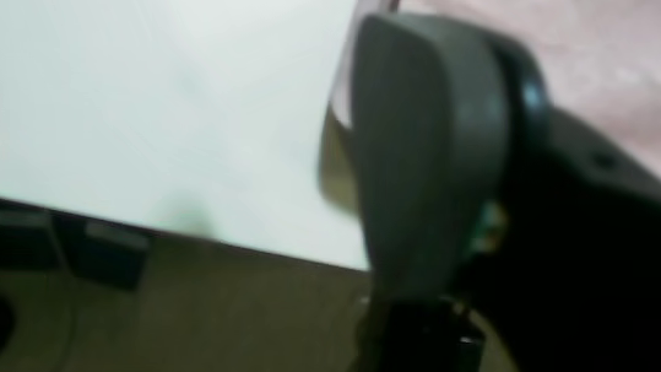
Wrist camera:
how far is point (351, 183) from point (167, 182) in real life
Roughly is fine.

Approx. 0.05 metres.

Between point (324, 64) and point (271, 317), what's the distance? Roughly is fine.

Approx. 0.85 metres.

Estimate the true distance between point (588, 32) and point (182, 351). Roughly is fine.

Approx. 0.88 metres.

